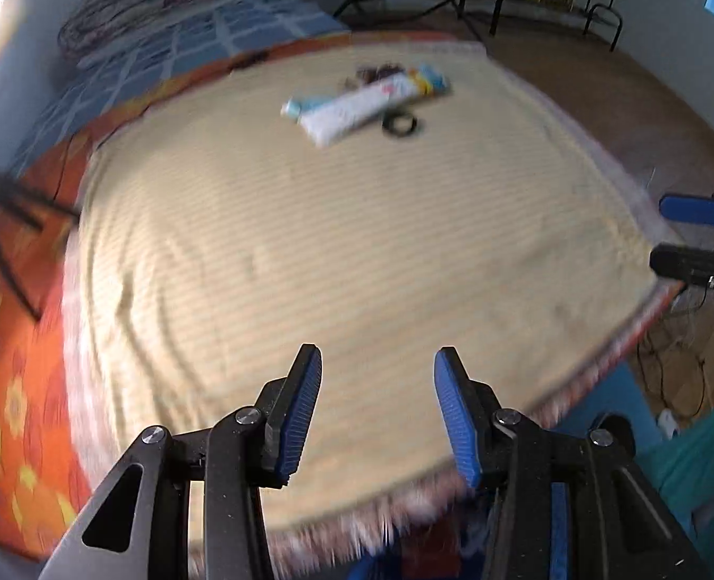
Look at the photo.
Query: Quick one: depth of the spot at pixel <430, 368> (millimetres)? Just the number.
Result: 194
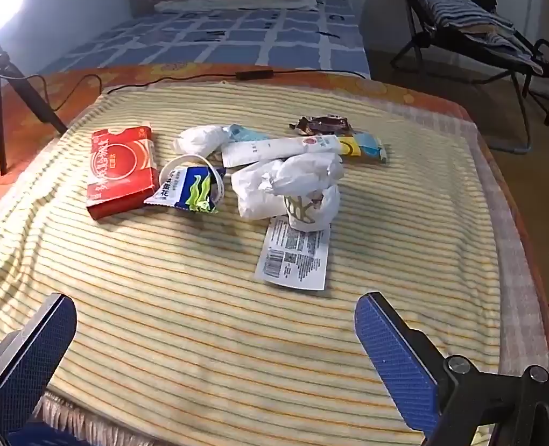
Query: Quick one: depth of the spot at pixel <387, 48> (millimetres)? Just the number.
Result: 1615
